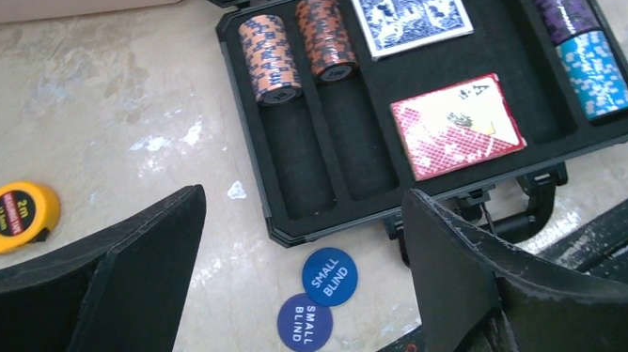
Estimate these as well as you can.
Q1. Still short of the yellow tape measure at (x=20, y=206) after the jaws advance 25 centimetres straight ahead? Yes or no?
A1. no

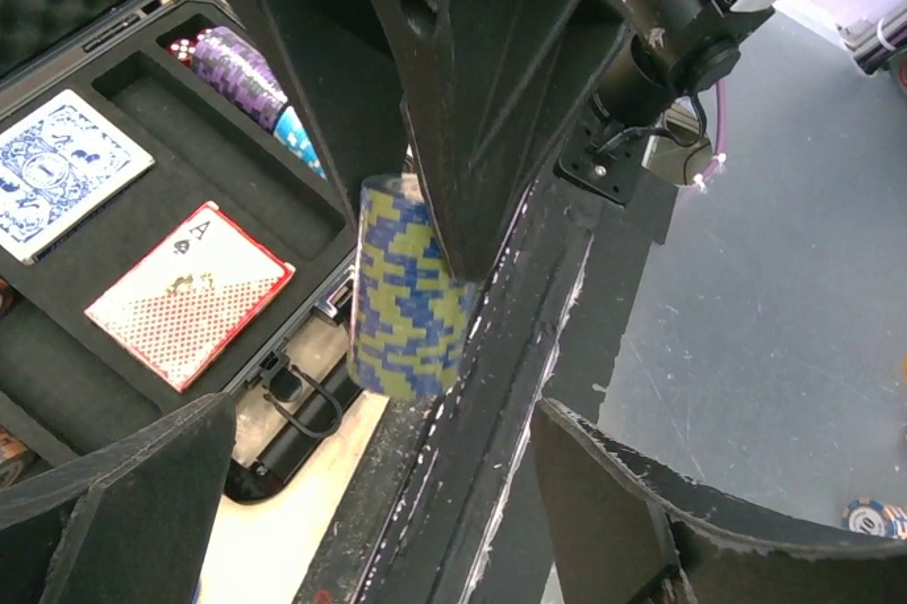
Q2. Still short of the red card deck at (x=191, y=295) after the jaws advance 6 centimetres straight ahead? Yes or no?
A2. yes

